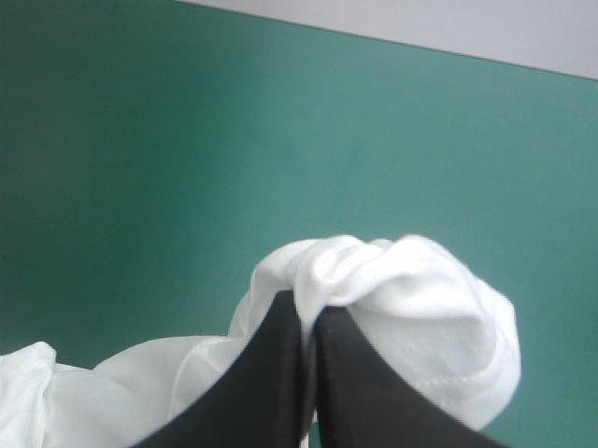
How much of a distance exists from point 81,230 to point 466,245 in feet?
1.15

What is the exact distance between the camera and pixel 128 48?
1.704 feet

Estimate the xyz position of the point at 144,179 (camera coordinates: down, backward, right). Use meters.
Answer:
(-0.022, -0.442, -0.147)

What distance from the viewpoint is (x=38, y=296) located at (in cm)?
38.5

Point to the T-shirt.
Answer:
(411, 280)

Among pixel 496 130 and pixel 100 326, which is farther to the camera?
pixel 496 130

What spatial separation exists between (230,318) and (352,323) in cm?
30.6

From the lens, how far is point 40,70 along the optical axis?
1.629 feet

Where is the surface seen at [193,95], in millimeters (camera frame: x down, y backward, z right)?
(-114, -493, -111)

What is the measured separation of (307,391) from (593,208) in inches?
17.98

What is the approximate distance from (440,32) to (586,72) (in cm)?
17.0

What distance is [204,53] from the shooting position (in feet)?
1.72

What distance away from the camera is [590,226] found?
1.475 ft

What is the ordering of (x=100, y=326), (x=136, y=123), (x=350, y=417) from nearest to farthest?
(x=350, y=417)
(x=100, y=326)
(x=136, y=123)

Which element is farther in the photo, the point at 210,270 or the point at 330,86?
the point at 330,86

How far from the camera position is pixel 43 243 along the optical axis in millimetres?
407

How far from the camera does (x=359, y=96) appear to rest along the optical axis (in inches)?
19.93

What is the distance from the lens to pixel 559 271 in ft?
1.40
